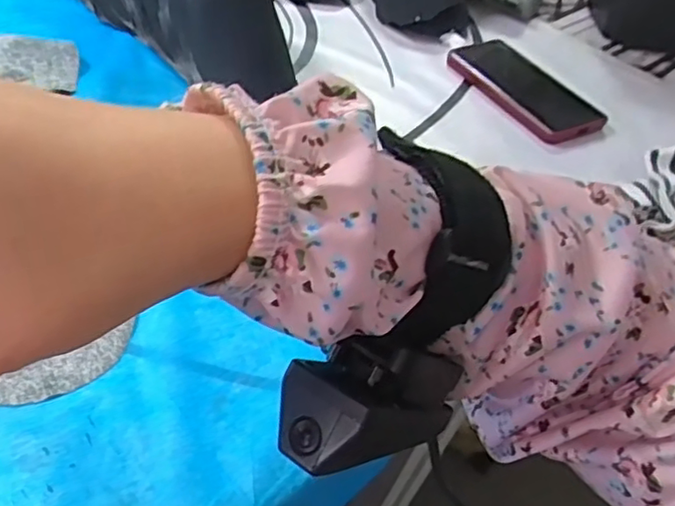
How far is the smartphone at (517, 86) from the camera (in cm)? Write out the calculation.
Opposite edges: (461, 47), (584, 135)
Physical span parallel to the image plane: about 15.2 cm
Span in pixels = sqrt((584 - 461)^2 + (135 - 47)^2) = 151 px
Focal length: about 630 px
Distance from the camera = focal length * physical span / span in pixels = 630 * 15.2 / 151 = 63.4 cm
